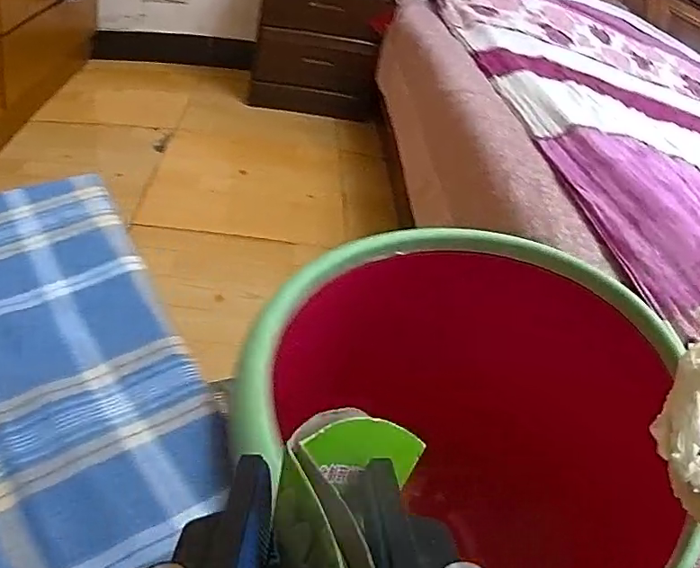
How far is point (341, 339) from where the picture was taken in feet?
1.045

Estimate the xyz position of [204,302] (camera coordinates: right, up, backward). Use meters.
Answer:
(-0.288, -0.034, -1.074)

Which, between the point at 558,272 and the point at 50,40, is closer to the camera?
the point at 558,272

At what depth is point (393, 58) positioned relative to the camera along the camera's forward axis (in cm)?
147.7

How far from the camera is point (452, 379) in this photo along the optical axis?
1.258 ft

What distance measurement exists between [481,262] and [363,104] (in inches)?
62.02

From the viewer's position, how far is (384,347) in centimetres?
35.0

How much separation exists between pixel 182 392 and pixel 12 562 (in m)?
0.108

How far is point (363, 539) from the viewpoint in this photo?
87mm

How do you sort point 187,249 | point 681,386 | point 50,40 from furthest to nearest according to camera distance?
point 50,40, point 187,249, point 681,386

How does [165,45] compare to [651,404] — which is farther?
[165,45]

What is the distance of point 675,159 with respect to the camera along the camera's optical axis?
2.709ft

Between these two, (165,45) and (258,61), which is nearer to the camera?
(258,61)

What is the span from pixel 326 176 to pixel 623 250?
103.4cm

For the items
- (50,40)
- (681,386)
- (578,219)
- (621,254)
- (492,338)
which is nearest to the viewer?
(681,386)

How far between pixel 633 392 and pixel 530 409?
8.7cm

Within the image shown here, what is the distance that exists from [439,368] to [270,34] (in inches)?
60.08

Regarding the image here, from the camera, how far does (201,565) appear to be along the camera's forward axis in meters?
0.075

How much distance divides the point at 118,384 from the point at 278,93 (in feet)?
5.440

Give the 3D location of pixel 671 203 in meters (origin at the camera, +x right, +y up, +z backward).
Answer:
(0.412, 0.110, -0.621)

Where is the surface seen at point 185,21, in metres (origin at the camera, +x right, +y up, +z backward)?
(-0.605, 1.010, -1.871)

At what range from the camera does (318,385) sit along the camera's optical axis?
32.3 centimetres

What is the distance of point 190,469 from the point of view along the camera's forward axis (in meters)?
0.209
